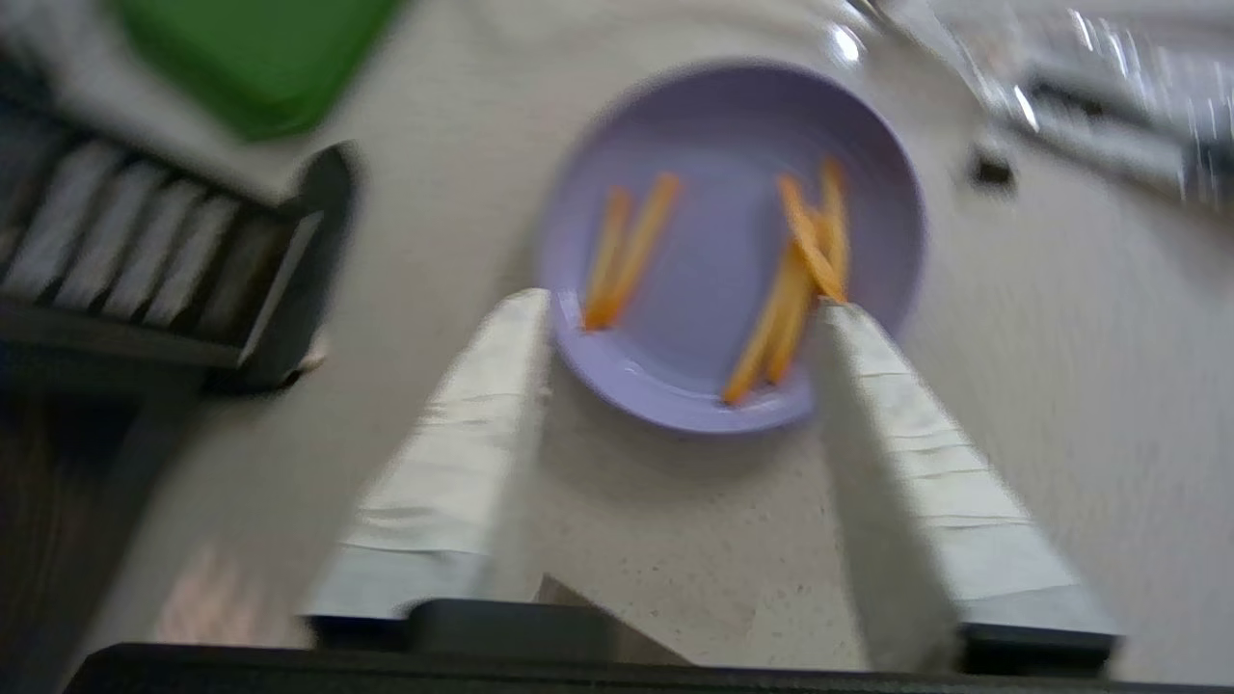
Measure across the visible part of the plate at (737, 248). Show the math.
Physical size ≈ 19.3 cm
Edge pixels: (540, 248), (923, 248)
Size in the image = 923 - 540 = 383 px
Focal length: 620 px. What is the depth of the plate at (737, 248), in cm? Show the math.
Depth = focal length · physical size / size in the image = 620 · 19.3 / 383 = 31.2 cm
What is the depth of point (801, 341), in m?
0.312
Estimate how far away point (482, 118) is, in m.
0.389
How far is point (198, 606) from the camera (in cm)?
40.1
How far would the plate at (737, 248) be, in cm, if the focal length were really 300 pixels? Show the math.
Depth = focal length · physical size / size in the image = 300 · 19.3 / 383 = 15.1 cm
